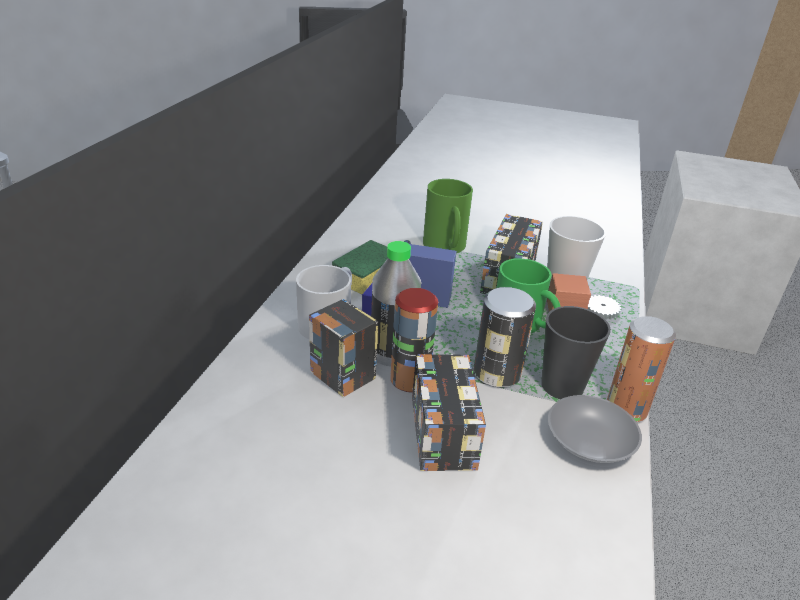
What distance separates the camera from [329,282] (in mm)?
971

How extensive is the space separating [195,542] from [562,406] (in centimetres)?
45.5

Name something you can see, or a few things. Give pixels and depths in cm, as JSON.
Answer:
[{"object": "can", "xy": [412, 333], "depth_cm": 80.2}]

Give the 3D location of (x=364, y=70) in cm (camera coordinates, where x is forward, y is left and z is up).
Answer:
(170.3, 9.2, 59.5)

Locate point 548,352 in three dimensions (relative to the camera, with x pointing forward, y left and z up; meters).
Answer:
(0.838, -0.190, -0.067)

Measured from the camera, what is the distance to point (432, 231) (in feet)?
3.79

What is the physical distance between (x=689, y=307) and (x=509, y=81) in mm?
1526

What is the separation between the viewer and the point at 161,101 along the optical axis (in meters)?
2.97

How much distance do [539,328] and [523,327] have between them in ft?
0.60

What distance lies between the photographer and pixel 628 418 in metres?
0.81

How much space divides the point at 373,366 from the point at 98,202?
0.41 m

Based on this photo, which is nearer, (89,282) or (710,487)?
(89,282)

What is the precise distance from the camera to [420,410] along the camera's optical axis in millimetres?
753

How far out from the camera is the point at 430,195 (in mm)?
1130

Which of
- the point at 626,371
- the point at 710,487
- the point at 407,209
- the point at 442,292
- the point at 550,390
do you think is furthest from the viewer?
the point at 710,487

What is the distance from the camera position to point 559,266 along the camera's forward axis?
1.05 meters

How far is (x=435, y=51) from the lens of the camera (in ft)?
10.00

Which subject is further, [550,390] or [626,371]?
[550,390]
